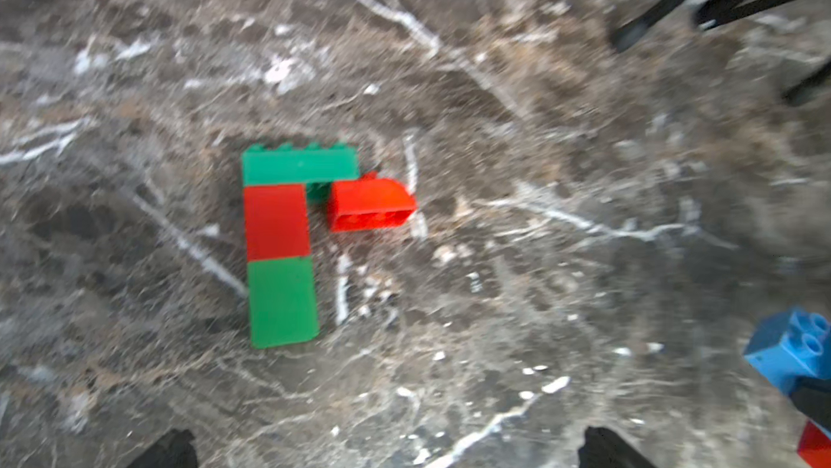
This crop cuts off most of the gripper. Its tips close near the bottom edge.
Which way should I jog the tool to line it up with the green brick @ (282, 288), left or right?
Left
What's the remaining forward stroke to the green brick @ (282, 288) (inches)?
3.9 inches
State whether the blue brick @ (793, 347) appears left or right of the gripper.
Right
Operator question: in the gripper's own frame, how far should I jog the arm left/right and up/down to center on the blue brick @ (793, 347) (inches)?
7.4 inches to the right, 1.6 inches down
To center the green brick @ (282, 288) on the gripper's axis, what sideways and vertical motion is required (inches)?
1.9 inches to the left, 1.2 inches down
